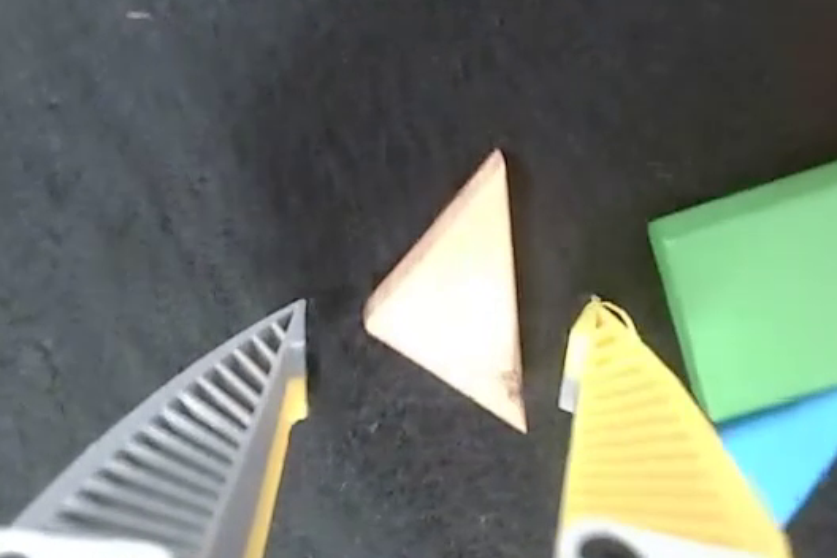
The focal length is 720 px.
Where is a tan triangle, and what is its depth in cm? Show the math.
Position in the image: (460, 295)
Endpoints: (366, 302), (516, 291)
Span in pixels = √((516 - 366)² + (302 - 291)²) = 150 px
Physical span ≈ 2.4 cm
Distance from the camera = focal length · physical span / span in pixels = 720 · 2.4 / 150 = 11.5 cm
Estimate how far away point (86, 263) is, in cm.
11.8
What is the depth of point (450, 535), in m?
0.136
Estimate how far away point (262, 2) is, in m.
0.101
